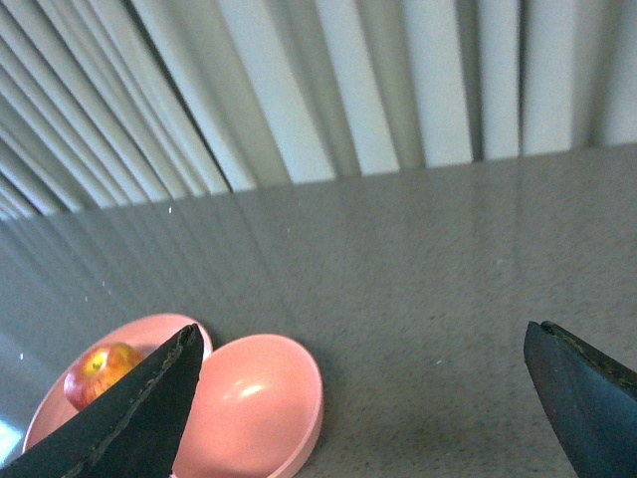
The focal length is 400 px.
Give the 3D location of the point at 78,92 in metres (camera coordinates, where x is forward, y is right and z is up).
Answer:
(0.664, -0.407, 0.257)

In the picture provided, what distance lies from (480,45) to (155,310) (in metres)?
0.543

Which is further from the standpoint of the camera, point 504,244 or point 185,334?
point 504,244

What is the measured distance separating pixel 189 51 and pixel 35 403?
0.515 m

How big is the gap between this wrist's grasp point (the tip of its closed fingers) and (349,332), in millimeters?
324

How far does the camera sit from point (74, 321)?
0.578 m

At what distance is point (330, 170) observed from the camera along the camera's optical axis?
25.98 inches

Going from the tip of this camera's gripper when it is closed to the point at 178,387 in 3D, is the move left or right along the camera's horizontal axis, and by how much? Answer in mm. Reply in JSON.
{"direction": "left", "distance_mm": 38}

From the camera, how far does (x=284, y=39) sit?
0.537 metres

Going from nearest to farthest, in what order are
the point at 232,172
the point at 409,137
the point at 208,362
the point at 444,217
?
the point at 208,362
the point at 444,217
the point at 409,137
the point at 232,172

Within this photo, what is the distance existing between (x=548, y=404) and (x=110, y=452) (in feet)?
0.298

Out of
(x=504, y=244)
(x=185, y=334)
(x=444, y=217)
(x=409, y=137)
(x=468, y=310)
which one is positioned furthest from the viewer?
(x=409, y=137)

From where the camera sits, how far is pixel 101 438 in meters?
0.062

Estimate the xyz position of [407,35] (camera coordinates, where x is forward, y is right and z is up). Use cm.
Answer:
(50.2, 11.3, 26.6)

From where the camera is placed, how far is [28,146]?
797 mm

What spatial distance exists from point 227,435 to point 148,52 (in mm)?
553

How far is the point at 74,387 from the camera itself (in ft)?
1.229

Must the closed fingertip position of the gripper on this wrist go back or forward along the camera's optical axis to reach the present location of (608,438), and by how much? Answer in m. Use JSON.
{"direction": "back", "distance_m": 0.025}

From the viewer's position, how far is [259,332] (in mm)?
451

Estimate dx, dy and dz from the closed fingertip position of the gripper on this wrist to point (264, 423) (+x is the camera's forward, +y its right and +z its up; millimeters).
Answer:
(252, -57, -138)

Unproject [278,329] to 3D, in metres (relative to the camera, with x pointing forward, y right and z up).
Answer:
(0.446, -0.046, -0.096)

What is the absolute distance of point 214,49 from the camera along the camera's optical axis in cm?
58.6

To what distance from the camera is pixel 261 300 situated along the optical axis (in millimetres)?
490

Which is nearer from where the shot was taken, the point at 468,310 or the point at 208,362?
the point at 208,362

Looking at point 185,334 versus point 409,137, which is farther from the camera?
point 409,137

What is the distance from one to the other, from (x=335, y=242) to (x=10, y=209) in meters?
0.872

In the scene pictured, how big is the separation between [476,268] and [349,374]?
0.181 meters
